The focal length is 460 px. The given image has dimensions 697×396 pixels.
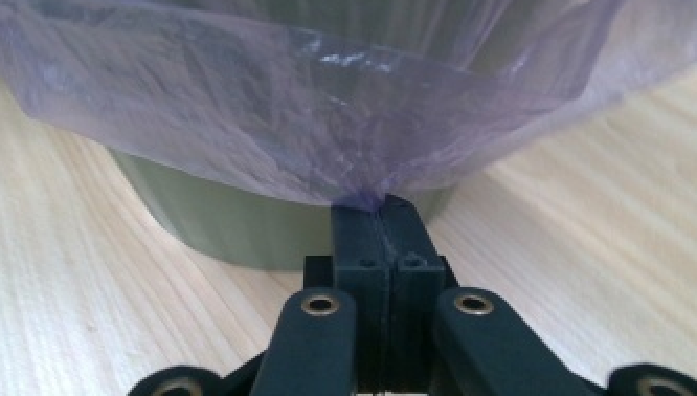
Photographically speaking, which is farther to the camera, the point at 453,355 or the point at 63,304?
the point at 63,304

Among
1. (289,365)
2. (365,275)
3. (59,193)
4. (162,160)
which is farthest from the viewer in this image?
(59,193)

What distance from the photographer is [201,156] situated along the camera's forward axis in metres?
0.130

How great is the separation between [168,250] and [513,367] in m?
0.155

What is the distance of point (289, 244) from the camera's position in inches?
6.43

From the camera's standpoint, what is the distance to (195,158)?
0.131 meters

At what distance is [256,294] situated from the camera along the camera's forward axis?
0.568ft

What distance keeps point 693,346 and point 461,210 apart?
96 millimetres

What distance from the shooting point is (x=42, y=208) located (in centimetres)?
19.0

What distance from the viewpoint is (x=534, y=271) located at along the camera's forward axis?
187mm

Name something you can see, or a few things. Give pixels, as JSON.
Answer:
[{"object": "bag", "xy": [306, 120]}]

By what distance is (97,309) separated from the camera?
0.165 m

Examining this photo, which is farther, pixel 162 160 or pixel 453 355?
pixel 162 160

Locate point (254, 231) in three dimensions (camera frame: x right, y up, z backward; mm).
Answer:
(-33, -12, -158)

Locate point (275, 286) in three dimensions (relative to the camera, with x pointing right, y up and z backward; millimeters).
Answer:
(-28, -34, -175)

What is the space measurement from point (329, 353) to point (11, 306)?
0.529ft

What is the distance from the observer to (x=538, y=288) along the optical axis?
0.599 ft

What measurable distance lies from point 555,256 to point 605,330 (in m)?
0.033
